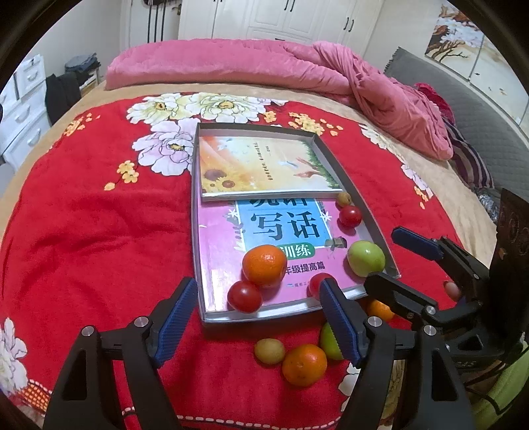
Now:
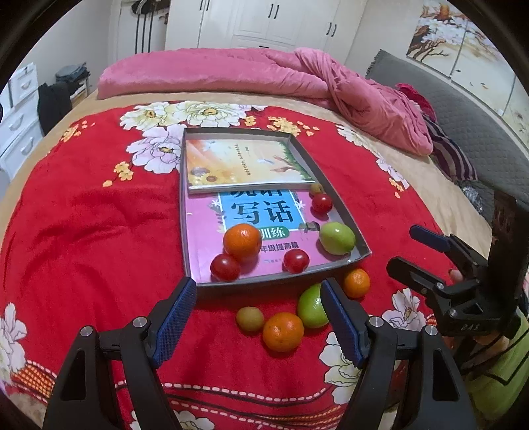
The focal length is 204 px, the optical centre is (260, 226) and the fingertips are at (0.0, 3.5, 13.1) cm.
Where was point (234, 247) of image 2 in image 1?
[255, 273]
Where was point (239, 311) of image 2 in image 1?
[258, 342]
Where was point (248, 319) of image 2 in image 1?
[267, 351]
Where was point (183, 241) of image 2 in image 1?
[195, 259]
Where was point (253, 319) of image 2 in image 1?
[272, 351]
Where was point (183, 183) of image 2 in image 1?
[196, 188]
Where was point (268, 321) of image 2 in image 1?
[289, 354]
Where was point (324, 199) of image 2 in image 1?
[353, 212]
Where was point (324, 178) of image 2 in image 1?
[352, 185]
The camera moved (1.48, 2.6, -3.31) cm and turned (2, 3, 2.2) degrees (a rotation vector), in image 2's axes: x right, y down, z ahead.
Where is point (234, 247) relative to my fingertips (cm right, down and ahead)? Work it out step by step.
In image 1: (255, 273)
Lens distortion: small
Without the rotation = (255, 273) rotated by (-2, -3, -2.2) degrees = (246, 281)
Disparity in y = 281 - 247 = 34 px
Pixels from centre = 281 - 226 = 55 px
Depth = (focal length * move down - pixels from centre * move ahead) / disparity = (204 * 2.6 - 55 * (-3.31)) / 34 = (530.4 - (-182.05)) / 34 = 712.45 / 34 = 21.0 cm
Right of the camera = (x - centre x) * depth / focal length = (234 - 260) * 21.0 / 204 = -2.7 cm
Down from the camera = (y - centre y) * depth / focal length = (247 - 226) * 21.0 / 204 = 2.2 cm
From the fingertips = (right, down, depth) - fingertips = (-2.7, 2.2, 21.0) - (0.0, 3.5, 13.1) = (-2.7, -1.3, 7.9) cm
Between the fingers? no
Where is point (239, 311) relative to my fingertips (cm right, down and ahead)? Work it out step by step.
In image 1: (258, 342)
Lens distortion: too large to triangulate
Depth ≈ 18.9 cm
Right of the camera ≈ -2.0 cm
Down from the camera ≈ 8.3 cm
From the fingertips = (right, down, depth) - fingertips = (-2.0, 8.3, 18.9) - (0.0, 3.5, 13.1) = (-2.0, 4.8, 5.8) cm
Between the fingers? no
